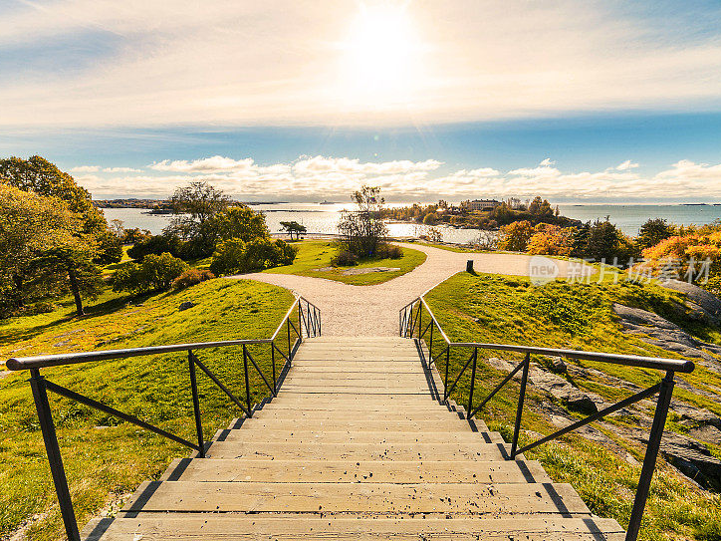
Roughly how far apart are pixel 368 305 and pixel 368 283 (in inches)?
157

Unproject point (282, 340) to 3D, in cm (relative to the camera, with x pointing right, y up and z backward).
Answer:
(-238, -212, -930)

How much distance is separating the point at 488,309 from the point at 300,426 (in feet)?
35.9

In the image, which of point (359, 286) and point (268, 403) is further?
point (359, 286)

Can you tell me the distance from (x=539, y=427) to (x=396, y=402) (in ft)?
9.45

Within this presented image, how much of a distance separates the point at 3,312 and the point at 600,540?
27980 millimetres

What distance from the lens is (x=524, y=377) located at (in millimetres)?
3037

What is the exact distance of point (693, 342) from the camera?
13407mm

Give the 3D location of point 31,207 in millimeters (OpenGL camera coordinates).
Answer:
(-21174, 4009, -19300)

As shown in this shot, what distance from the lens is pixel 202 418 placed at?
5.57m

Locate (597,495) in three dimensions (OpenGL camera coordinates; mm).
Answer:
(2532, -2420, -3409)

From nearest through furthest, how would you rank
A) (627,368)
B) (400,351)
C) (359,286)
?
(400,351), (627,368), (359,286)

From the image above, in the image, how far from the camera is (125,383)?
23.1ft

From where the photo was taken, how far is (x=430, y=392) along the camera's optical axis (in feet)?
19.5

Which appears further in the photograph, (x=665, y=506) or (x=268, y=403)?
(x=268, y=403)

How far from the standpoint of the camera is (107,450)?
4150 mm

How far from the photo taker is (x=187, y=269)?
23123mm

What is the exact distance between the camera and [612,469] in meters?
4.56

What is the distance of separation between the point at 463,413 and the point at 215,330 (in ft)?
27.9

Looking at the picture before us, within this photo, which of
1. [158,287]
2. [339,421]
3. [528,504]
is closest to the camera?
[528,504]

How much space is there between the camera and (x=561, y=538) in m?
2.09

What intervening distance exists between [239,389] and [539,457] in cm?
554
